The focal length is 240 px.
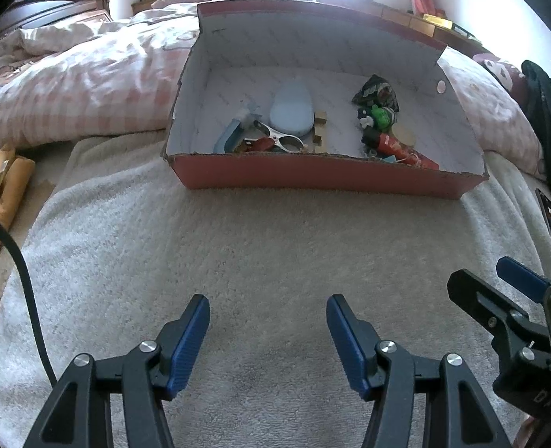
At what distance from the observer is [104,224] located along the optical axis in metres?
0.162

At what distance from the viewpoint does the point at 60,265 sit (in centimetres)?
13.6

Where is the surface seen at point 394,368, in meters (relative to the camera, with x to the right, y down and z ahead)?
(0.039, 0.046, 0.061)

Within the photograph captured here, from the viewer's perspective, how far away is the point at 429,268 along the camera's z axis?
0.501 ft

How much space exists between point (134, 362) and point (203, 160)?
0.411 ft

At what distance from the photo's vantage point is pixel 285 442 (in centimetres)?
8.5

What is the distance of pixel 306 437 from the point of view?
0.087 meters

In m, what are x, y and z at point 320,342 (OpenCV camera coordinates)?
(0.026, 0.065, 0.121)

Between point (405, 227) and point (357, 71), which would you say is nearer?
point (405, 227)

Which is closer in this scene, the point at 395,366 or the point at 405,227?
the point at 395,366

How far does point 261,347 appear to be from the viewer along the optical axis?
11.8 cm

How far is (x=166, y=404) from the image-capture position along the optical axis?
3.64 inches

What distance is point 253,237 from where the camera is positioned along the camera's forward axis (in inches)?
6.37

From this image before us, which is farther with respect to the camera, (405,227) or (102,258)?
(405,227)

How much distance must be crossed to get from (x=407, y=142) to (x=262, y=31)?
185 millimetres

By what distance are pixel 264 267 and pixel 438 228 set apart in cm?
15.3

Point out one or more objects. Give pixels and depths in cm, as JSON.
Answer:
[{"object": "towel", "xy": [261, 240], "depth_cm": 16.1}]

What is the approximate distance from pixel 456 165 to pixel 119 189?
1.118 ft
